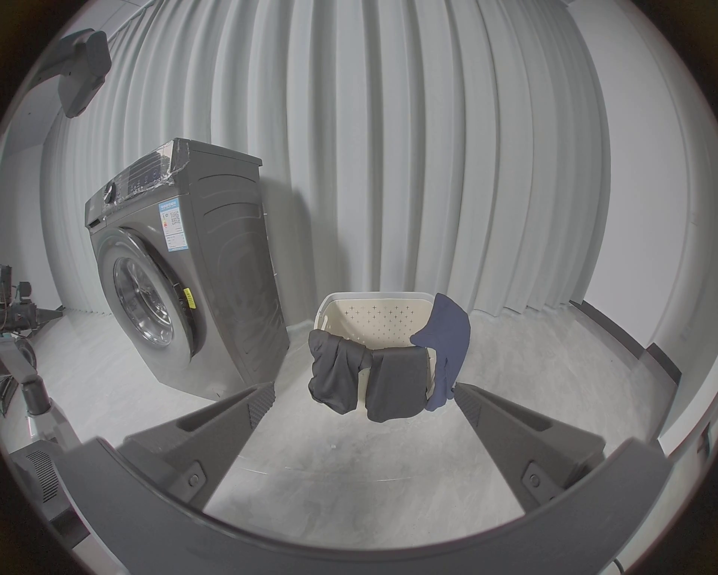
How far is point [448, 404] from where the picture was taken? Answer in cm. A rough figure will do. 62
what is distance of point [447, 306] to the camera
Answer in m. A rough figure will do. 0.53
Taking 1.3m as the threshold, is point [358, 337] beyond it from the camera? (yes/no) no
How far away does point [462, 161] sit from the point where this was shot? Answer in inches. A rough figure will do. 29
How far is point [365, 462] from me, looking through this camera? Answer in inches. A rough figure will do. 18
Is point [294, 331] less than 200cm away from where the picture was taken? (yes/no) yes
